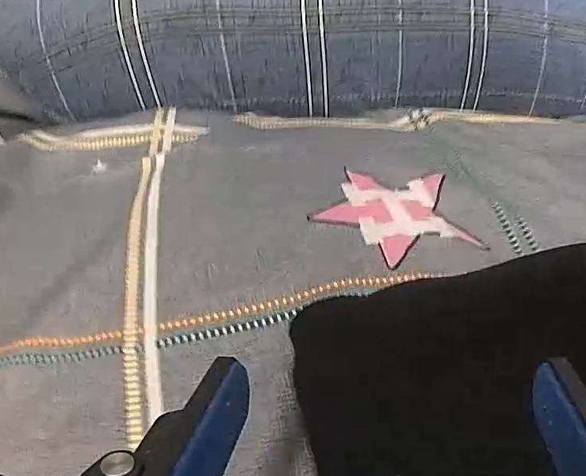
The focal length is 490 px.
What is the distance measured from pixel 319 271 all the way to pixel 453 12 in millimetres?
289

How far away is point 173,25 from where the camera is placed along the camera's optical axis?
37.2 cm

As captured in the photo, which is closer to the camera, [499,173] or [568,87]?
[499,173]

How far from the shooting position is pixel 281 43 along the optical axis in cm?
39.5

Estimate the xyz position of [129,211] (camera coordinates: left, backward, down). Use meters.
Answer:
(0.107, -0.306, -0.017)

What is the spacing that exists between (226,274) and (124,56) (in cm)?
23.4

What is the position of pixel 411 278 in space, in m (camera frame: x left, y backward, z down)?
(-0.066, -0.264, 0.022)

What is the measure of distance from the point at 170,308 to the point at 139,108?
239mm

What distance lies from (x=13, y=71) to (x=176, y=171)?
0.663 ft

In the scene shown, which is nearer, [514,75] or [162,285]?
[162,285]

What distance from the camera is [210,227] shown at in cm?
29.5

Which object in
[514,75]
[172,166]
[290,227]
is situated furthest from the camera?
[514,75]

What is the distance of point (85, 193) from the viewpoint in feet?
1.060

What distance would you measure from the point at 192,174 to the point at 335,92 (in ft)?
0.566

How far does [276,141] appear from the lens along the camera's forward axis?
37.5 cm

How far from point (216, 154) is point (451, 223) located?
17.5 cm

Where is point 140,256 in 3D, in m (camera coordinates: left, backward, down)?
(0.090, -0.277, 0.011)

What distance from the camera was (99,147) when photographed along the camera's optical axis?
1.205 feet

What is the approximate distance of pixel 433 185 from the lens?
327mm

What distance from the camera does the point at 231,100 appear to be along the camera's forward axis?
16.78 inches

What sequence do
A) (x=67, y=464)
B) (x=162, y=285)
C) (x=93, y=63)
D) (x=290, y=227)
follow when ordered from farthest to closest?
(x=93, y=63) → (x=290, y=227) → (x=162, y=285) → (x=67, y=464)

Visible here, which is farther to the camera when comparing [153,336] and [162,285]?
[162,285]

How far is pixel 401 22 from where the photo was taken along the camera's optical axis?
0.396m
